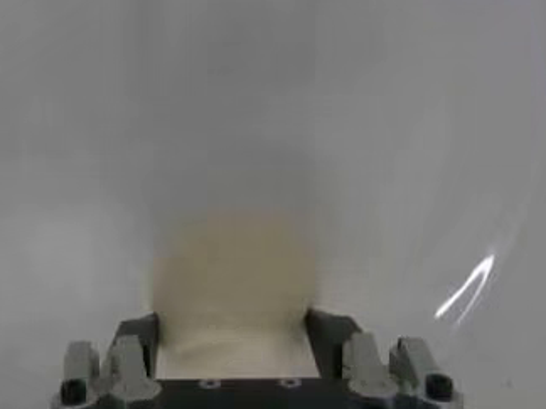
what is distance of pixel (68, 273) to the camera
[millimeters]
228mm
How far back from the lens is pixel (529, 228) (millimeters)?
317mm
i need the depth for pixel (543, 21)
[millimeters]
301mm
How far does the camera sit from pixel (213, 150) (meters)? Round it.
0.24m
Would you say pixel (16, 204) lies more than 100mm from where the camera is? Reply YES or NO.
YES
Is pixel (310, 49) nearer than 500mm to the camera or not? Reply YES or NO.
YES
